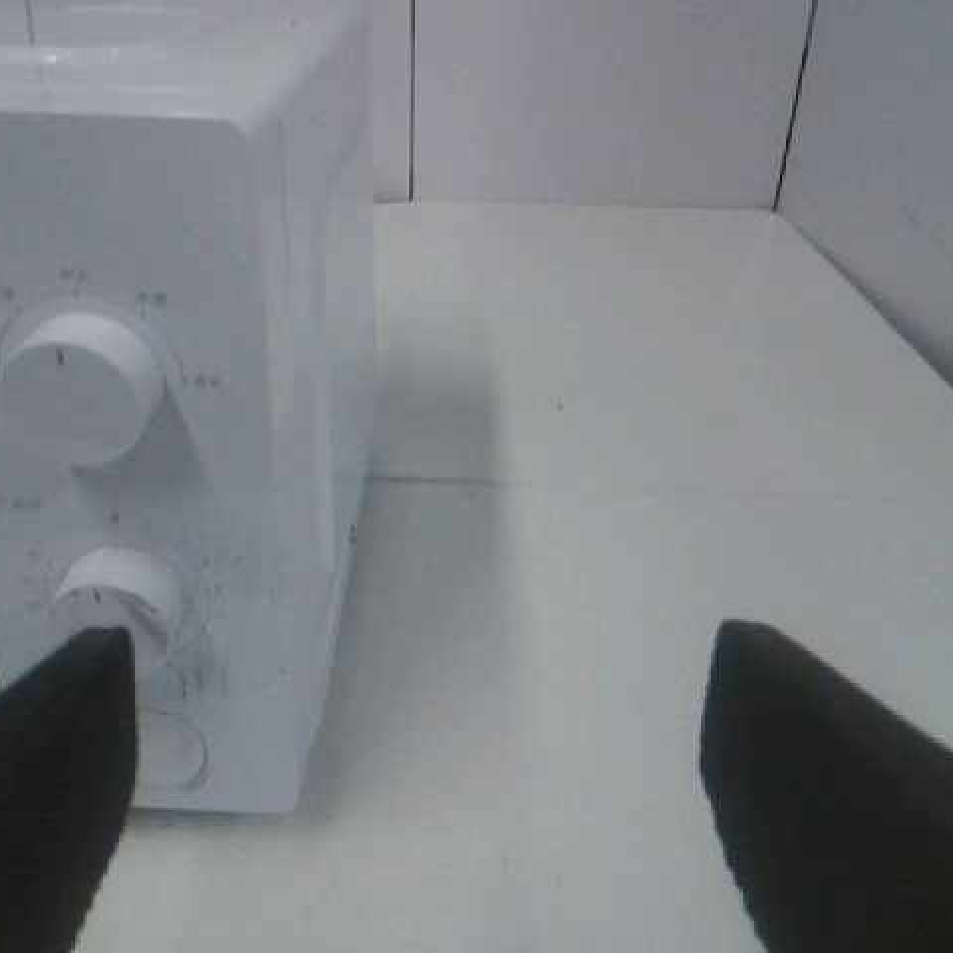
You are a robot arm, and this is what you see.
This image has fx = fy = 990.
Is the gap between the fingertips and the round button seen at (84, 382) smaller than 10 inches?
Yes
